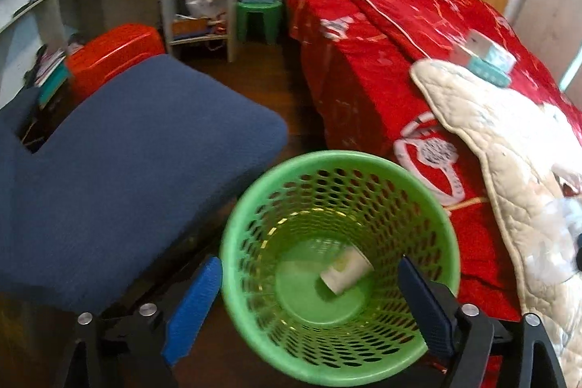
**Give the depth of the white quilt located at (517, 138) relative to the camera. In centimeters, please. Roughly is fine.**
29

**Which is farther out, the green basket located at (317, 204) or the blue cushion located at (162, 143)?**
green basket

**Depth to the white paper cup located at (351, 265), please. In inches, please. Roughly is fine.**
16

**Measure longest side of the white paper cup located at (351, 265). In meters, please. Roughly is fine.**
0.08

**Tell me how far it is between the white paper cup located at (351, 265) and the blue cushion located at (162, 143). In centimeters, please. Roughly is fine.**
36

